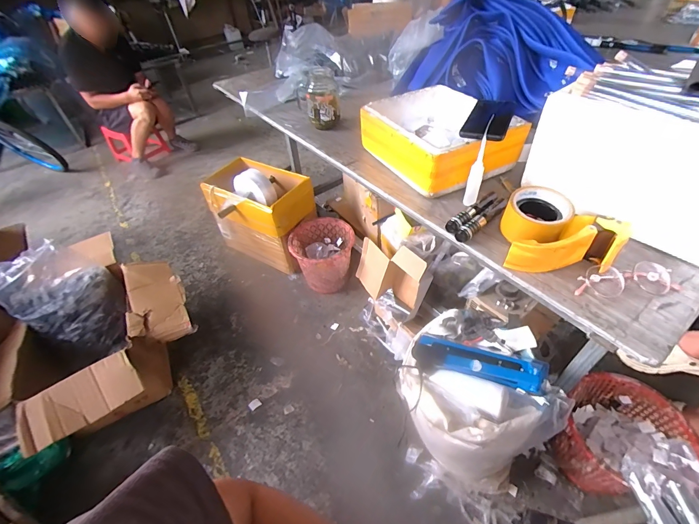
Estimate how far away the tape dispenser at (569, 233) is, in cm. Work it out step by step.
Edges: (500, 229), (630, 229)
Physical size ~ 20.3 cm
Apparent size = 630 - 500 = 130 px
Focal length ~ 330 px
Depth = focal length * physical size / apparent size = 330 * 20.3 / 130 = 51.5 cm
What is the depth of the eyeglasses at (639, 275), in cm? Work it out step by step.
Edges: (573, 291), (680, 286)
Physical size ~ 15.2 cm
Apparent size = sqrt((680 - 573)**2 + (291 - 286)**2) = 107 px
Depth = focal length * physical size / apparent size = 330 * 15.2 / 107 = 46.9 cm
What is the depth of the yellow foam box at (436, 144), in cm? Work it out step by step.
Edges: (361, 107), (509, 170)
Physical size ~ 34.5 cm
Apparent size = sqrt((509 - 361)**2 + (170 - 107)**2) = 161 px
Depth = focal length * physical size / apparent size = 330 * 34.5 / 161 = 70.7 cm
